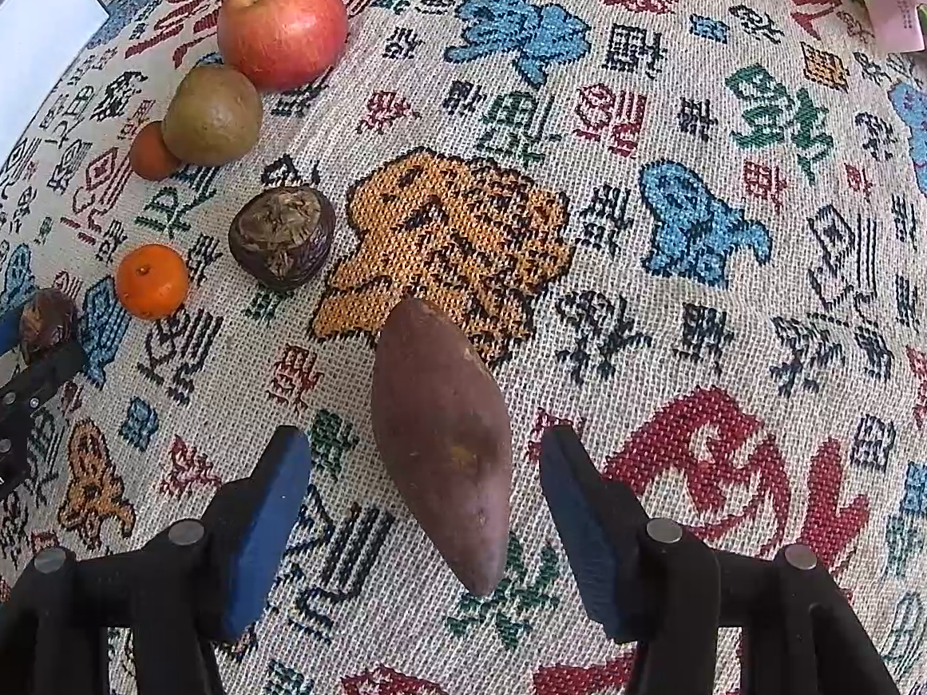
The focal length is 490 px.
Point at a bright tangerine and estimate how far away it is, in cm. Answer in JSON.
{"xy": [152, 280], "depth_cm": 20.5}
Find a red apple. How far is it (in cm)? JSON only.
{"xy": [283, 25], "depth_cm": 21.5}
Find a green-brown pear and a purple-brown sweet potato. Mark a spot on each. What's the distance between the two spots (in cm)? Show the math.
Green-brown pear: pixel (216, 114), depth ≈ 21.4 cm
Purple-brown sweet potato: pixel (442, 440), depth ≈ 14.0 cm
Difference across the image ≈ 17.1 cm
Depth difference = 21.4 - 14.0 = 7.4 cm
Total distance = sqrt(difference across the image^2 + depth difference^2) = sqrt(17.1^2 + 7.4^2) = 18.6 cm
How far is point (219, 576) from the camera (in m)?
0.07
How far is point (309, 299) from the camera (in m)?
0.21
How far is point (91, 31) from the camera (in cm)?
34.3
